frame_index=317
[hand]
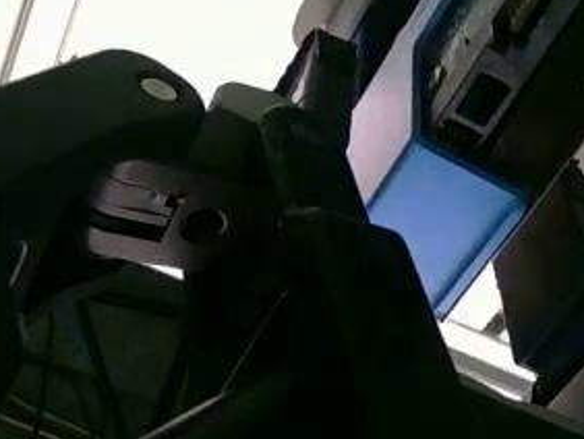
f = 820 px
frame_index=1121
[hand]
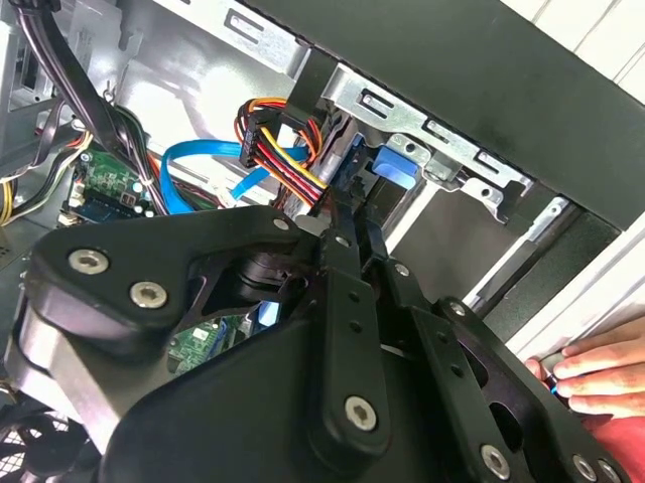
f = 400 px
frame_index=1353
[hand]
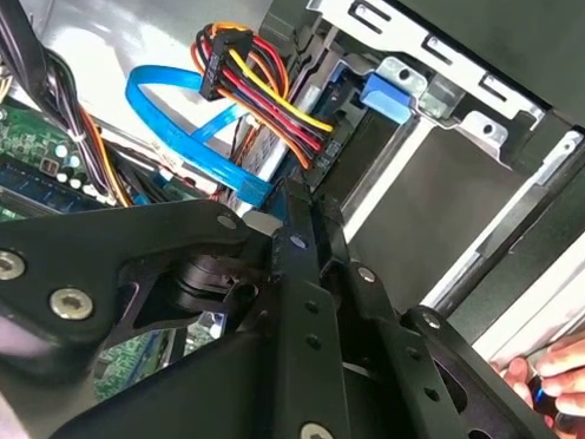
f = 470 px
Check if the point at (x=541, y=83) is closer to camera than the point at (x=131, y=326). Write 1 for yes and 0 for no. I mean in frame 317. 1
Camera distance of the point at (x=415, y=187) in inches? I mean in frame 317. 5.0 inches
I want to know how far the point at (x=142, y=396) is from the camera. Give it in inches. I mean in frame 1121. 2.6 inches
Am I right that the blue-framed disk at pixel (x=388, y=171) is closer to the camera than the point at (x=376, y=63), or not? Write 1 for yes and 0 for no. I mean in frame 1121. 0
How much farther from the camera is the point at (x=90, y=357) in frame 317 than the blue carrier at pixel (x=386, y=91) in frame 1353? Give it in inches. 49.0 inches
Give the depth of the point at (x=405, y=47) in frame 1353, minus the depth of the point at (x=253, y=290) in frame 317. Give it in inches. 1.5 inches
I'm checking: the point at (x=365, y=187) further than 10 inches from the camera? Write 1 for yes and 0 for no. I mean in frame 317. 0
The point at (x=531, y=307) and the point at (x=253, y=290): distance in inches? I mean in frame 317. 2.2 inches
